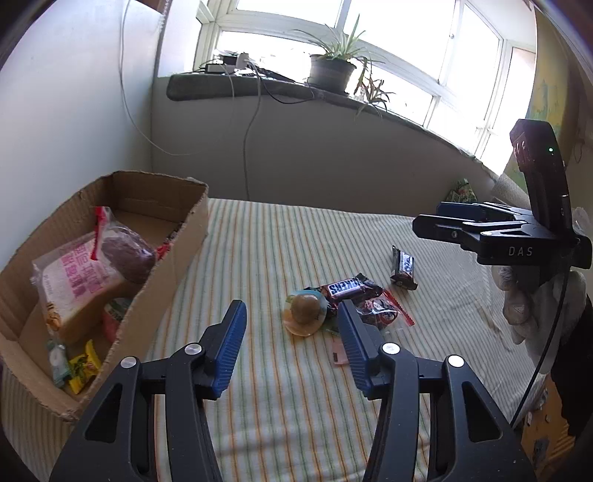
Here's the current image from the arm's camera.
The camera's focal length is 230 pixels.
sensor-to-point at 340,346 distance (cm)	18.9
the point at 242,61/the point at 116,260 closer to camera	point at 116,260
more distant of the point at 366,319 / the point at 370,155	point at 370,155
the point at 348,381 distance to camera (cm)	16.3
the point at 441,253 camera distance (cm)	35.4
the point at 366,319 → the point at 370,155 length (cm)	63.3
